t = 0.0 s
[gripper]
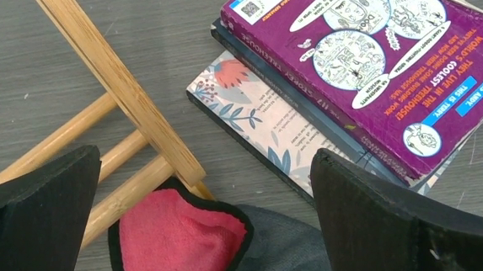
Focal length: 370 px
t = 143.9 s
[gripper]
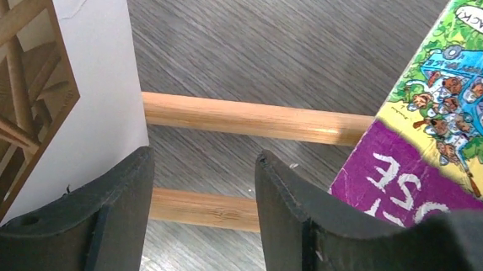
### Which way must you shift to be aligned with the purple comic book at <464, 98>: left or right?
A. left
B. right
B

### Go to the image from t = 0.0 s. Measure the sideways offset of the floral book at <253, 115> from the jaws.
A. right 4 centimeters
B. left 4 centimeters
A

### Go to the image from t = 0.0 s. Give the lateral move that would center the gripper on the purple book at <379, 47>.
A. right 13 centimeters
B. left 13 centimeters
A

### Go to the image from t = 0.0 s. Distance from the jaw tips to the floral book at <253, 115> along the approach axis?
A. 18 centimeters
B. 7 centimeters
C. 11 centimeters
C

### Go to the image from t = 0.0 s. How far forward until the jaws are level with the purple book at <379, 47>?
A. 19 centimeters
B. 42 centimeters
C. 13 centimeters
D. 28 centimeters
C

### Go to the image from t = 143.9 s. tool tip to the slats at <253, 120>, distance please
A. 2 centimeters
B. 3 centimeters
B

